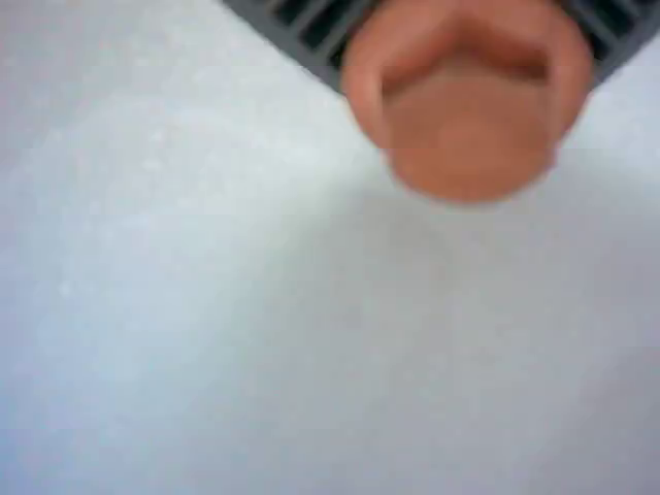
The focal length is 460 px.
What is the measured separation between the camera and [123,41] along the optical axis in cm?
11.2

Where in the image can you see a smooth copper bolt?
(464, 114)

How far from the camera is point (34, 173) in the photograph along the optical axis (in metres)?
0.133

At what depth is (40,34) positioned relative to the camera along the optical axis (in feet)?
0.370

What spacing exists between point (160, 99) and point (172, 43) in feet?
0.047

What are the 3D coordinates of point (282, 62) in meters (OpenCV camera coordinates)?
(-0.011, -0.044, 0.112)

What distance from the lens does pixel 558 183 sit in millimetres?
121

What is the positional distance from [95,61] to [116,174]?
0.099ft

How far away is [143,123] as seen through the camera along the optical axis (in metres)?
0.123

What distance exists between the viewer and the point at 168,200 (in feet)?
0.440

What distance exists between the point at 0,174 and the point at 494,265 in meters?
0.145

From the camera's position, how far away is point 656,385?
0.503ft

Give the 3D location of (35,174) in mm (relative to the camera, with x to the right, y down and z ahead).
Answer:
(-84, -21, 133)

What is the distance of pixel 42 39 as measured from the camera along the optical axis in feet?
0.372
